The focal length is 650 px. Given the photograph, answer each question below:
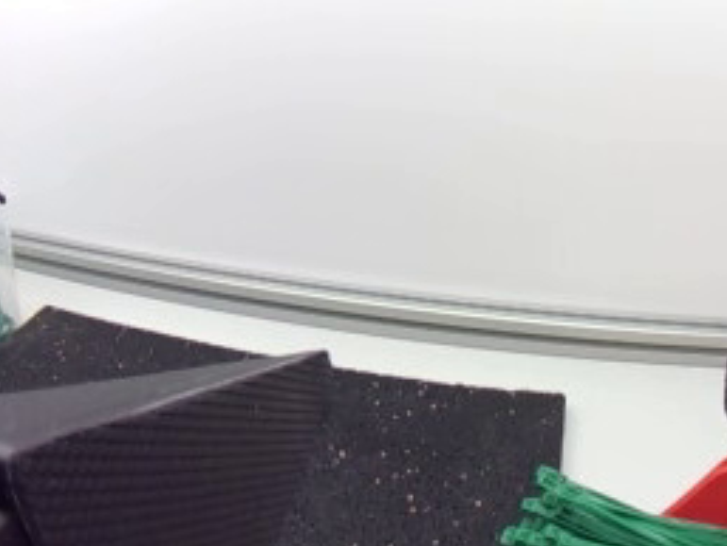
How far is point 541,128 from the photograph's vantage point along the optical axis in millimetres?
584

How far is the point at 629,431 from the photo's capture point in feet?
1.699

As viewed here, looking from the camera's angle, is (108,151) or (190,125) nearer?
(190,125)

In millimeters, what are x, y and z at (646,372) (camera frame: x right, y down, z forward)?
(276, 104, 592)

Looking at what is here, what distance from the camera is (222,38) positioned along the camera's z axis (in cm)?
64.9

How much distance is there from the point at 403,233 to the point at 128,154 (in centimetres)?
36.0

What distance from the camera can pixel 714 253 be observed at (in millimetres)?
579

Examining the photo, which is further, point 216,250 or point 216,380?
point 216,250

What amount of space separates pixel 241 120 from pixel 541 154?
12.73 inches

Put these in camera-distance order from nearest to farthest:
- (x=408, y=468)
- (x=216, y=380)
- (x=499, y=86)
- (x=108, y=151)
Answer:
1. (x=216, y=380)
2. (x=408, y=468)
3. (x=499, y=86)
4. (x=108, y=151)

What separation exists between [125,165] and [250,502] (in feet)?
2.471

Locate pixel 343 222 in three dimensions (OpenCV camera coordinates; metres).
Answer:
(-0.022, -0.054, 0.697)

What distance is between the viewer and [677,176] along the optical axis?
56.0cm

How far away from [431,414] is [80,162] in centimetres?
56.0

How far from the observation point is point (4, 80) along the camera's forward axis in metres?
0.783

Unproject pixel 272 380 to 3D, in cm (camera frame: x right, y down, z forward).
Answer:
(-1.3, 1.5, 9.0)

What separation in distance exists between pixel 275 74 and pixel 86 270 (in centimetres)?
37.7

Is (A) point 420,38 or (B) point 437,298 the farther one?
(B) point 437,298

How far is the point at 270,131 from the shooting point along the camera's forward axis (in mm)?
678

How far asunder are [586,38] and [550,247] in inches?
8.49

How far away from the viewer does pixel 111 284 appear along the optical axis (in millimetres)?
789

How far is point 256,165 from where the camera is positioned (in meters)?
0.701

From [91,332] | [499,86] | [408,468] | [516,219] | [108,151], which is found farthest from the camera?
[108,151]
